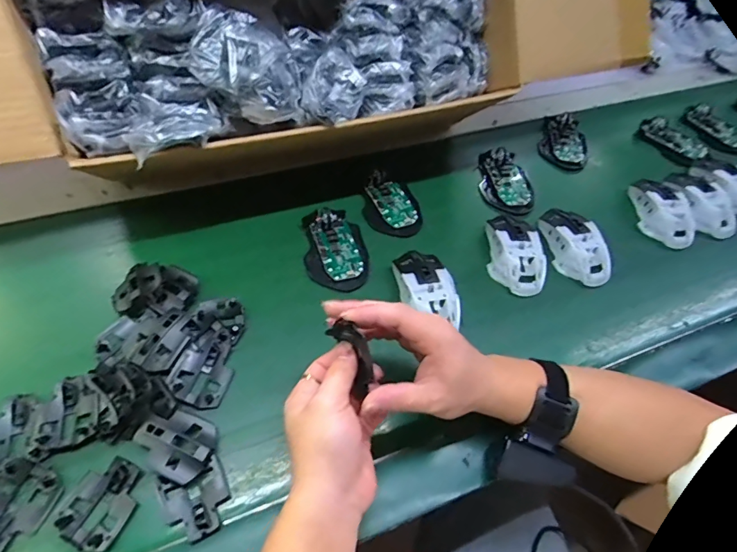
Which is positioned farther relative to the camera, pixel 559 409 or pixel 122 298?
pixel 122 298

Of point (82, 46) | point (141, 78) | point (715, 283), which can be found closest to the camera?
point (82, 46)

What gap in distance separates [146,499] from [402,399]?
0.755ft

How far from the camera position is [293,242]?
548mm

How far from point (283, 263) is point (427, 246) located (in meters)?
0.174

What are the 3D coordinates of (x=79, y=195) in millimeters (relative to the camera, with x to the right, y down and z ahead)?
(-360, -100, 562)

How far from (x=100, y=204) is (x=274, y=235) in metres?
0.224

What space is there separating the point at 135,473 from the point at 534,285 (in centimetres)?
44.3

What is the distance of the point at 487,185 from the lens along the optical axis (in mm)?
622

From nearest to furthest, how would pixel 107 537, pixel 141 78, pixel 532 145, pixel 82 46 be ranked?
pixel 107 537 → pixel 82 46 → pixel 141 78 → pixel 532 145

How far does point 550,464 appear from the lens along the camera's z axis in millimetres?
394

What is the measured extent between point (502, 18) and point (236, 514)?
60.7cm

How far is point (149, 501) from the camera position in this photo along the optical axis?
1.229ft

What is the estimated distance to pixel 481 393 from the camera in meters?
0.378

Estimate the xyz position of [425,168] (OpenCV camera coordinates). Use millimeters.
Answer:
(93, -177, 740)

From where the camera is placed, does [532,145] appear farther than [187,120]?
Yes

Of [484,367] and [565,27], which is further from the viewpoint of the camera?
[565,27]

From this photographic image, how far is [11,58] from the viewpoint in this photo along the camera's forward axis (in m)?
0.373

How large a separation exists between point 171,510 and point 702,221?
698 mm

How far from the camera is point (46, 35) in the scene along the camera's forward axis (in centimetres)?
40.8

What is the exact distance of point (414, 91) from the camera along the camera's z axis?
1.755 ft

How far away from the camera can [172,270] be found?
488mm

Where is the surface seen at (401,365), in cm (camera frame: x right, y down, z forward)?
(3.4, 9.2, 46.6)
